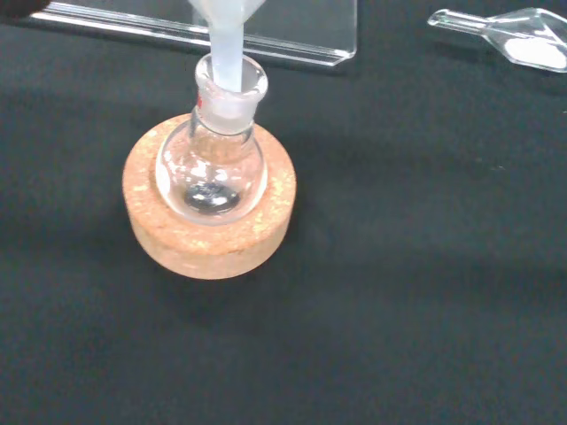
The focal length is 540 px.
Query: Can you tell if the point at (353,235) is more than 6.9 in away from the camera?
Result: yes
Query: Out of the point at (110,27) and the flask seen at (213,168), which is closer in? Use a full sentence.
Result: The nearer to the camera, of the point at (110,27) and the flask seen at (213,168), is the flask seen at (213,168).
Query: Guess how far the point at (403,362) is from the lens. (in inches) Use a full sentence.
Result: The point at (403,362) is at a depth of 9.8 in.
Query: Give an estimate of the distance between the point at (353,235) and the flask seen at (213,168). (in inches) Reply in plain English.
Result: Straight-line distance, the point at (353,235) to the flask seen at (213,168): 3.5 in.
Query: Relative to the camera, is the point at (457,143) farther off than the point at (148,325)?
Result: yes
Query: Camera-to-point at (109,344) range in inches? Use a full sentence.
Result: From the lens, the point at (109,344) is about 9.2 in away.
